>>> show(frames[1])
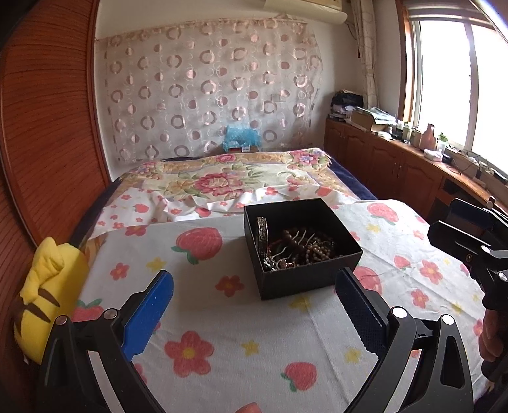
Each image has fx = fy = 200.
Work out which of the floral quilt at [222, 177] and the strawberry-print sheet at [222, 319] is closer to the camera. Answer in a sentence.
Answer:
Comparing the floral quilt at [222, 177] with the strawberry-print sheet at [222, 319], the nearer to the camera is the strawberry-print sheet.
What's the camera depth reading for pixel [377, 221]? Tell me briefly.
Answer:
Measured from the camera, pixel [377, 221] is 36 centimeters away.
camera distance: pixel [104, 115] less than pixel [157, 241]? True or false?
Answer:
False.
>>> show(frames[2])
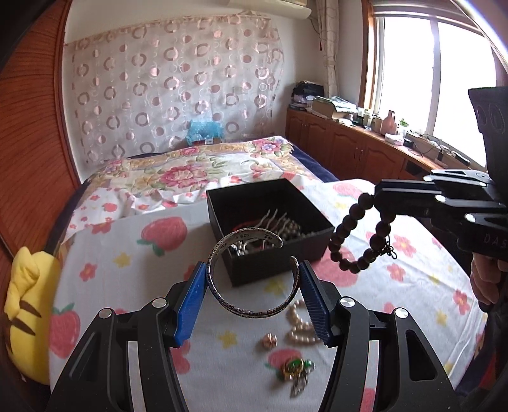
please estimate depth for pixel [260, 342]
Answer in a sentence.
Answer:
From the viewpoint of this photo, pixel [260, 342] is 16 centimeters away.
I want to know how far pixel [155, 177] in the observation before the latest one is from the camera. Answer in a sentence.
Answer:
The camera is separated from pixel [155, 177] in the observation before the latest one by 113 centimeters.
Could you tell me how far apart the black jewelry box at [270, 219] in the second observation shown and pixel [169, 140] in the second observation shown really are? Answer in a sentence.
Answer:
The black jewelry box at [270, 219] in the second observation shown and pixel [169, 140] in the second observation shown sit about 192 centimeters from each other.
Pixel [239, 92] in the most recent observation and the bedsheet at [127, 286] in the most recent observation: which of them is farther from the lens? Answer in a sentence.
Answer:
Between pixel [239, 92] in the most recent observation and the bedsheet at [127, 286] in the most recent observation, the greater distance from the camera belongs to pixel [239, 92] in the most recent observation.
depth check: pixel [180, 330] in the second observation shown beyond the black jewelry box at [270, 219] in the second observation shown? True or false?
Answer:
False.
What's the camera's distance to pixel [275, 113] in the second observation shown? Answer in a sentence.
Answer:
The depth of pixel [275, 113] in the second observation shown is 202 centimeters.
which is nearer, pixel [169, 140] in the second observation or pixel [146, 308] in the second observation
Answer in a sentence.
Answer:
Looking at pixel [169, 140] in the second observation and pixel [146, 308] in the second observation, what sits nearer the lens is pixel [146, 308] in the second observation.
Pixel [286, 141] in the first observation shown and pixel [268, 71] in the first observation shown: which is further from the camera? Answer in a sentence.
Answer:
In terms of distance to the camera, between pixel [286, 141] in the first observation shown and pixel [268, 71] in the first observation shown the larger belongs to pixel [286, 141] in the first observation shown.
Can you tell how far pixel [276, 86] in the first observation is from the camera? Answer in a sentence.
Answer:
Pixel [276, 86] in the first observation appears at a camera distance of 180 centimeters.
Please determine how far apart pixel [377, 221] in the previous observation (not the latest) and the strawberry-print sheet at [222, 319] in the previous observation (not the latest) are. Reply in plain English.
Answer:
Straight-line distance, pixel [377, 221] in the previous observation (not the latest) to the strawberry-print sheet at [222, 319] in the previous observation (not the latest): 34 centimeters.
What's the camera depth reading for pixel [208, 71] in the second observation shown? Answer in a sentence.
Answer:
The z-distance from the camera to pixel [208, 71] in the second observation shown is 152 centimeters.
